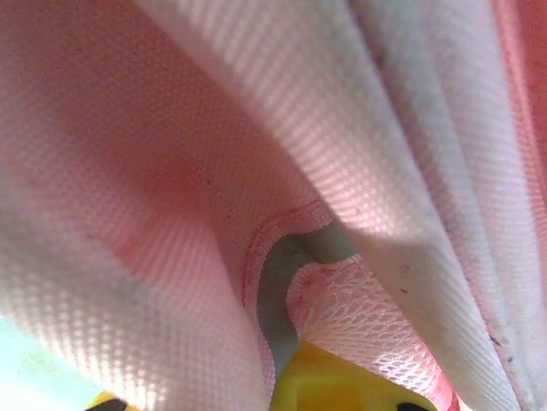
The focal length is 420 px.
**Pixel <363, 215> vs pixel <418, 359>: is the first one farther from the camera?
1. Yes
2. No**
2

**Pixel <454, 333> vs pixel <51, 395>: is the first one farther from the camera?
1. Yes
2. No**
2

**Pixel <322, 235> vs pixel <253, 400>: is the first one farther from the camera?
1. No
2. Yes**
2

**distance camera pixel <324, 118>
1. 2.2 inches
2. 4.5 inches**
1

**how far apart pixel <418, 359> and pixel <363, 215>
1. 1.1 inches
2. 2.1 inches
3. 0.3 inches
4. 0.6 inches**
2

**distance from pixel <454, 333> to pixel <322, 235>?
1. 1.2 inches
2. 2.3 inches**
1

